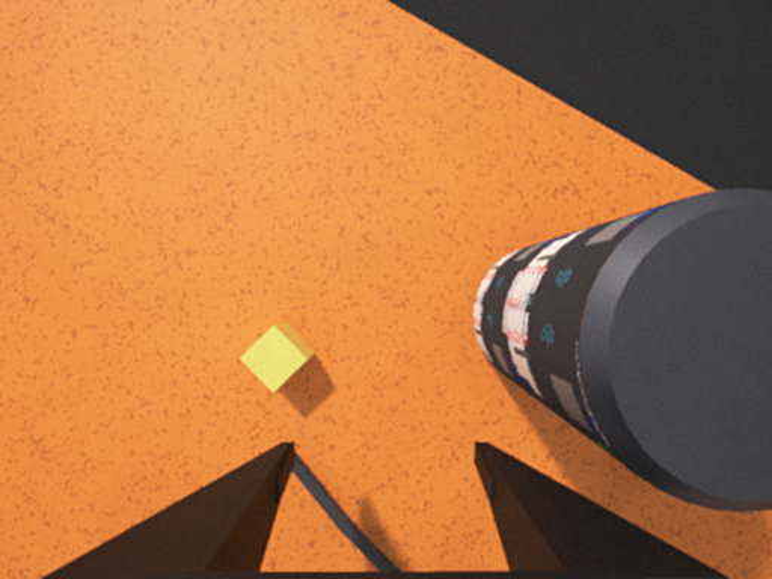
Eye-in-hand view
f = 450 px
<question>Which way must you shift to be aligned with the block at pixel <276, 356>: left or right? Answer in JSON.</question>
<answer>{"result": "left"}</answer>
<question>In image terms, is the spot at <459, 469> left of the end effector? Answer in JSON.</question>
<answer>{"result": false}</answer>
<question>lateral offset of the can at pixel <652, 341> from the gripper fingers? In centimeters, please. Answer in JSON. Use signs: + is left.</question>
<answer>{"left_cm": -5.2}</answer>
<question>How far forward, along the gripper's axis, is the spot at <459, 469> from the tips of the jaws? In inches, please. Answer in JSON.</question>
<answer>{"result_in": 1.7}</answer>
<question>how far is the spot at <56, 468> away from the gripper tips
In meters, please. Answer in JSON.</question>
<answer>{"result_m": 0.164}</answer>
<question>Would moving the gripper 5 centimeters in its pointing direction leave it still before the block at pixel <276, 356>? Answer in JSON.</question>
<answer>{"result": false}</answer>
